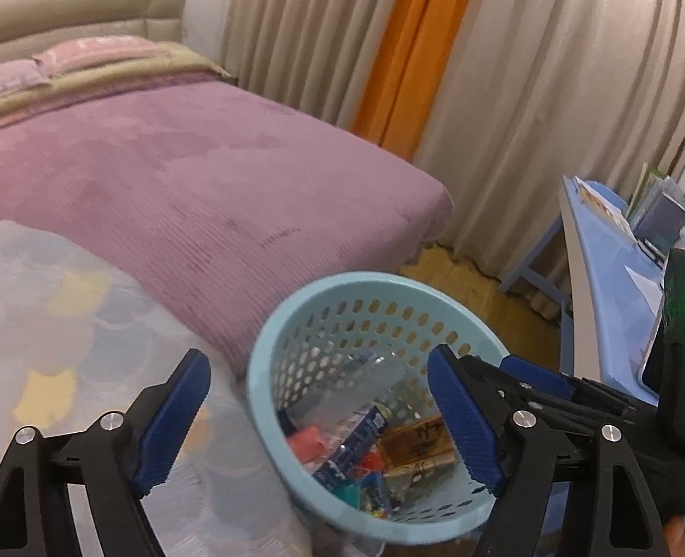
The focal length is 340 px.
<question>depth from camera for point (45, 365)
(in m) Answer in a sentence.</question>
<answer>In camera coordinates, point (45, 365) has a depth of 0.15 meters.</answer>
<question>Under 0.44 meters from the camera, point (328, 158)? (Y/N)</question>
<answer>N.</answer>
<question>Identify the one closer to the camera: point (443, 7) or point (112, 78). Answer in a sentence.</question>
<answer>In the comparison between point (443, 7) and point (112, 78), the closer to the camera is point (112, 78).</answer>
<question>For this image, determine the depth of point (545, 224). (in m) Answer in a sentence.</question>
<answer>Point (545, 224) lies at roughly 1.43 meters from the camera.</answer>
<question>In this picture, how far from the camera is point (351, 57) (m)? Answer in a sentence.</question>
<answer>Measured from the camera, point (351, 57) is 1.57 meters away.</answer>
<question>What depth would a depth sensor at the camera report for point (506, 178) (m)? Answer in a sentence.</question>
<answer>The picture puts point (506, 178) at a depth of 1.45 meters.</answer>
